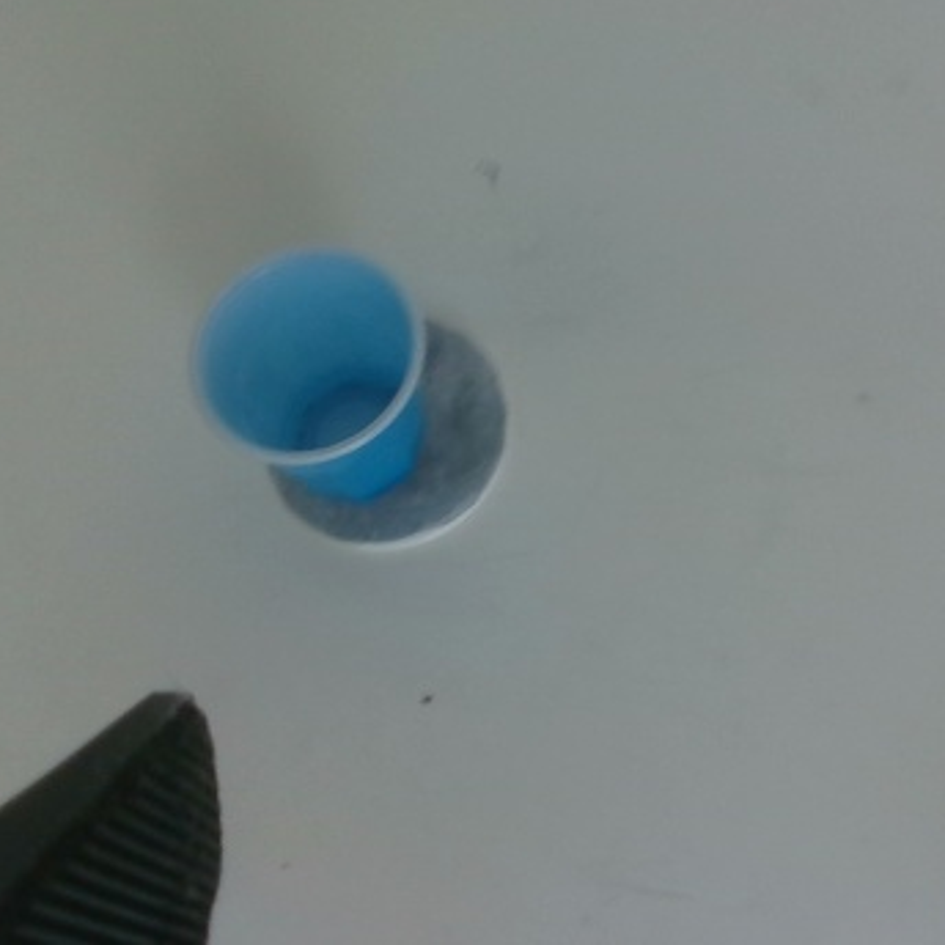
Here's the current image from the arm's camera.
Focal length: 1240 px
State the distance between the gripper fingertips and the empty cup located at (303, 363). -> Around 32.5 centimeters to the empty cup located at (303, 363).
